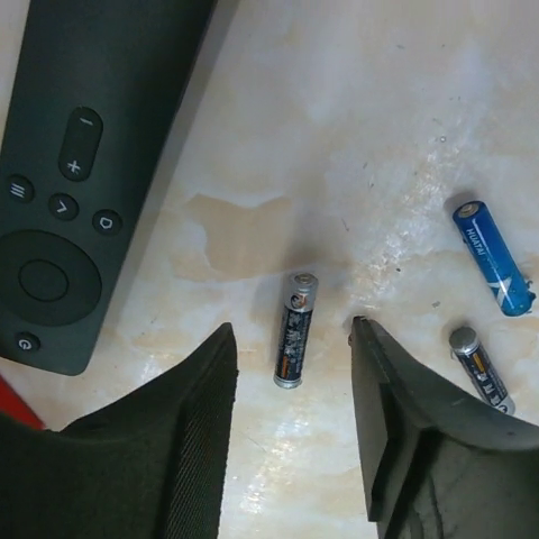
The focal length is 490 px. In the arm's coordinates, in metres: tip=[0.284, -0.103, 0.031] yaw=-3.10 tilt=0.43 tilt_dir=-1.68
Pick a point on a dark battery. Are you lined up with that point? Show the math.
Dark battery: at (300, 289)
Where the gripper would land: (297, 316)
Error right in the picture ≈ 0.000 m
Error up in the picture ≈ 0.009 m
Picture right, in the arm's axes = (cos(yaw), sin(yaw)) = (cos(-3.10), sin(-3.10)) = (-0.999, -0.042)
Picture up, in the arm's axes = (-sin(yaw), cos(yaw)) = (0.042, -0.999)
Move = error right · picture right + error up · picture up = 0.000 · (-0.999, -0.042) + 0.009 · (0.042, -0.999) = (0.000, -0.009) m
Goal = tip + move = (0.284, -0.103) + (0.000, -0.009) = (0.284, -0.112) m
Length of the move = √(0.000² + (-0.009)²) = 0.009 m
Lined up (within 0.02 m)? 0.009 < 0.02, so yes
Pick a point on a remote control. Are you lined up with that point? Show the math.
Remote control: at (108, 49)
Where the gripper would land: (297, 316)
Error right in the picture ≈ -0.046 m
Error up in the picture ≈ 0.080 m
Picture right, in the arm's axes = (cos(yaw), sin(yaw)) = (cos(-3.10), sin(-3.10)) = (-0.999, -0.042)
Picture up, in the arm's axes = (-sin(yaw), cos(yaw)) = (0.042, -0.999)
Move = error right · picture right + error up · picture up = -0.046 · (-0.999, -0.042) + 0.080 · (0.042, -0.999) = (0.049, -0.078) m
Goal = tip + move = (0.284, -0.103) + (0.049, -0.078) = (0.333, -0.181) m
Length of the move = √(0.049² + (-0.078)²) = 0.092 m
Lined up (within 0.02 m)? 0.092 ≥ 0.02, so no
